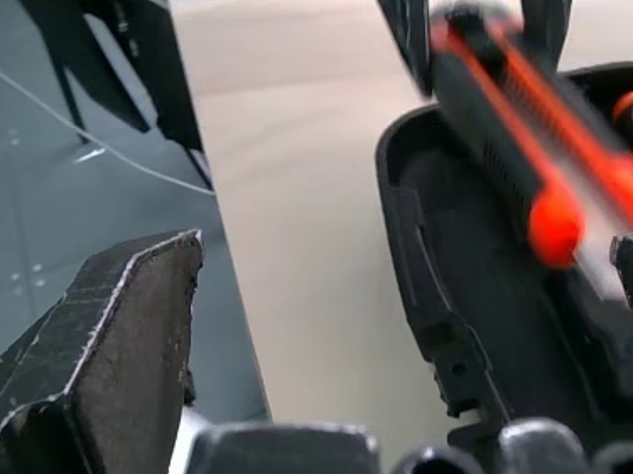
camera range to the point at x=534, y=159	188mm
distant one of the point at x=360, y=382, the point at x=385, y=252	the point at x=385, y=252
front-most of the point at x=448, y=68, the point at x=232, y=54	the point at x=448, y=68
